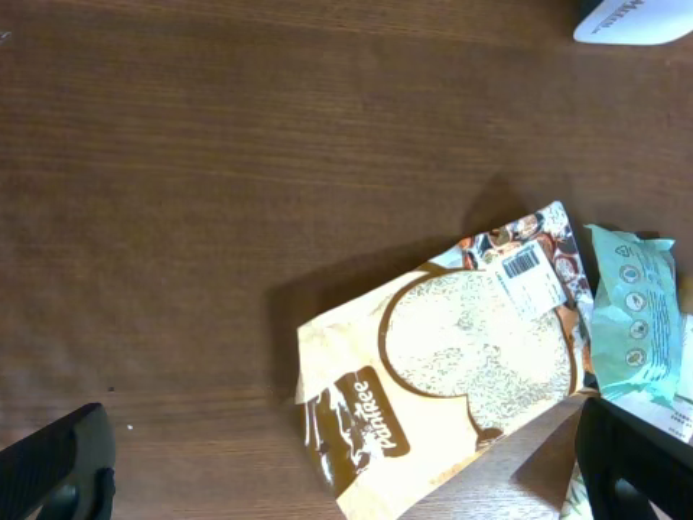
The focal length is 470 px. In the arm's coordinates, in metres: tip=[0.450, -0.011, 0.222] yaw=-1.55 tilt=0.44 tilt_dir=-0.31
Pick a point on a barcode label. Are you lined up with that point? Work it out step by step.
Barcode label: pixel (517, 265)
Where the gripper would land: (295, 297)
Offset right in the image ≈ 0.157 m
Offset up in the image ≈ 0.023 m
Image right, in the arm's axes = (cos(yaw), sin(yaw)) = (cos(-1.55), sin(-1.55)) = (0.021, -1.000)
Image up, in the arm's axes = (-sin(yaw), cos(yaw)) = (1.000, 0.021)
Move = offset right × image right + offset up × image up = 0.157 × (0.021, -1.000) + 0.023 × (1.000, 0.021) = (0.026, -0.157) m
Target = tip + move = (0.450, -0.011) + (0.026, -0.157) = (0.476, -0.168) m
Length of the move = √(0.026² + (-0.157)²) = 0.159 m
Lined up (within 0.02 m)? 0.159 ≥ 0.02, so no
